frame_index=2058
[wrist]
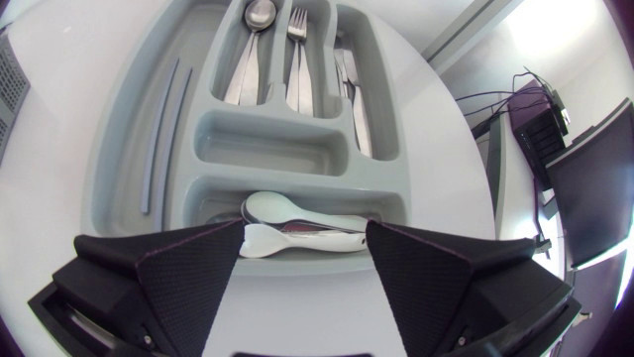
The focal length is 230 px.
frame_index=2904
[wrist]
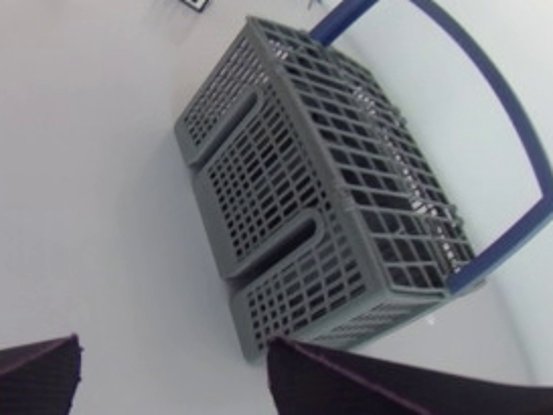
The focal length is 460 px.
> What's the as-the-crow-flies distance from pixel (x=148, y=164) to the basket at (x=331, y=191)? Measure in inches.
6.1 inches.
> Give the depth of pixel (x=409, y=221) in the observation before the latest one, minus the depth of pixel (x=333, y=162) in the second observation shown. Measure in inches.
-2.3 inches.
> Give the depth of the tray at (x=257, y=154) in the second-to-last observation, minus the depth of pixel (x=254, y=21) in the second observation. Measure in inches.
-4.7 inches.
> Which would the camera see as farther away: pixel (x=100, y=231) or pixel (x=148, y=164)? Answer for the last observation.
Pixel (x=148, y=164).
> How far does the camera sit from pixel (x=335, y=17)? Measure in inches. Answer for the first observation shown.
10.0 inches.
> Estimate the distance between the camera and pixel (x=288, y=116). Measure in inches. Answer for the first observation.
7.0 inches.
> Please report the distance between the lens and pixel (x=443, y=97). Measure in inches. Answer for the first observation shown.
15.0 inches.
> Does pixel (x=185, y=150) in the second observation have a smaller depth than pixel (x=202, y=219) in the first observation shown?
No.
